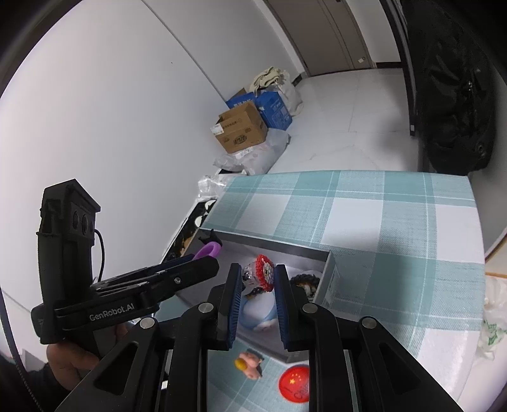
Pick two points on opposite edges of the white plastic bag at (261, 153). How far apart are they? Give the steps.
Real size ≈ 40.9 cm
Endpoints: (231, 171), (289, 138)
Size in pixels = √((289 − 231)² + (171 − 138)²) = 67 px
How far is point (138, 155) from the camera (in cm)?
82.7
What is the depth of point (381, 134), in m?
0.839
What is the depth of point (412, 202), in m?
0.187
